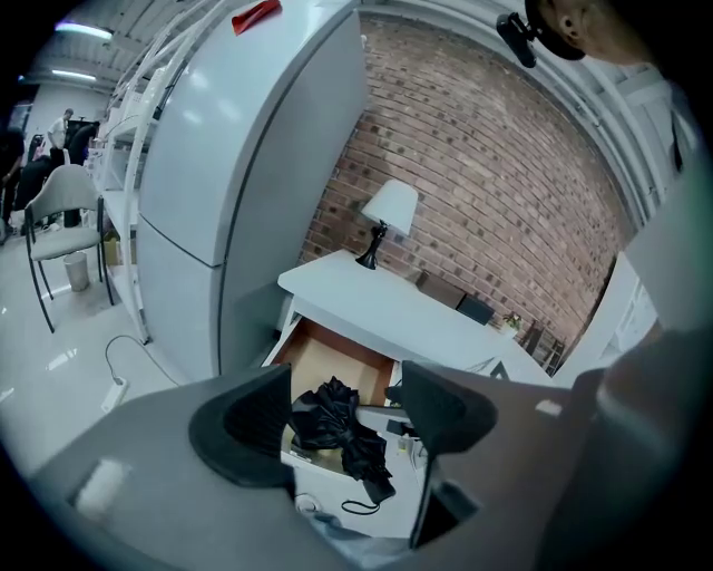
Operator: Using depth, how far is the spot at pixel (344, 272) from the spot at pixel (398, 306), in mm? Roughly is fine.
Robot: about 193 millimetres
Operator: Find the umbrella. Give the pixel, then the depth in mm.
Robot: (334, 422), 271 millimetres
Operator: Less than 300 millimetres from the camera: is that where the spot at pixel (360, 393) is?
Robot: no
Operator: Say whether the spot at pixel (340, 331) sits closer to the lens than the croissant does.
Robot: I don't see any croissant in this image.
